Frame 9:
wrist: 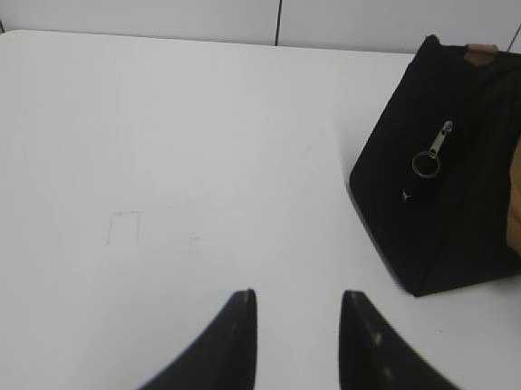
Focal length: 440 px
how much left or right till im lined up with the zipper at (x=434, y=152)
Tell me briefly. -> About 10.3 cm right.
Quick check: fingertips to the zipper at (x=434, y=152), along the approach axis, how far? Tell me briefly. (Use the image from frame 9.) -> Around 22.7 cm to go.
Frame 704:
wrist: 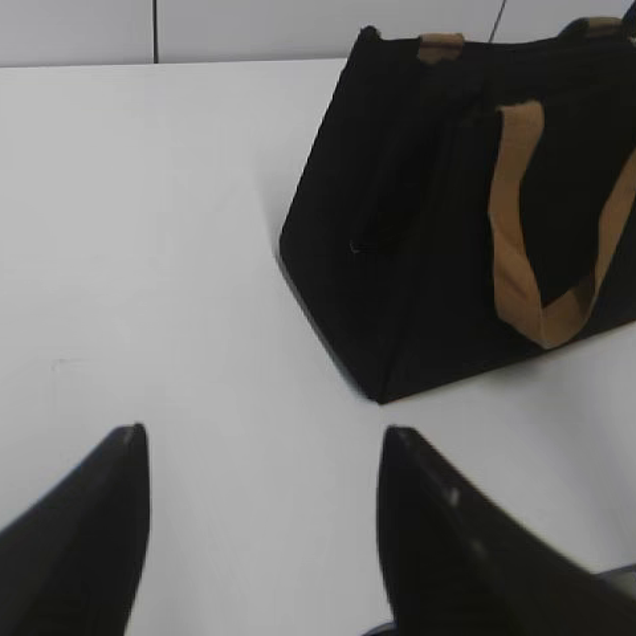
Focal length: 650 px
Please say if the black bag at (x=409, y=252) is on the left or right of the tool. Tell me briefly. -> Right, that's it.
